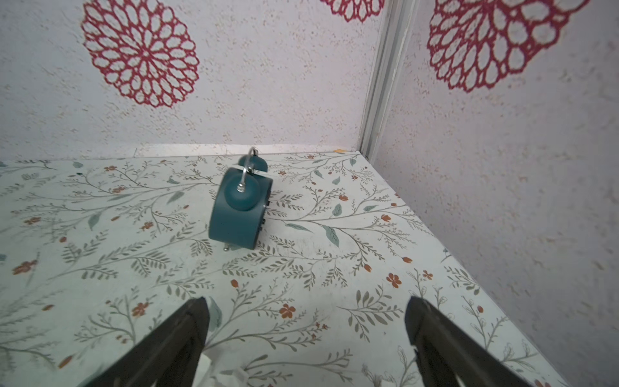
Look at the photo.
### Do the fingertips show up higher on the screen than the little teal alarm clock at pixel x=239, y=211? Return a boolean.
False

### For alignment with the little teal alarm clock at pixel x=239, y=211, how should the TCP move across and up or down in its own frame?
Left: 7.6 cm, down: 4.0 cm

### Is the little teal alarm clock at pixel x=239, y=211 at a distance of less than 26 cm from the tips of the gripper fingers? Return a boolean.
True

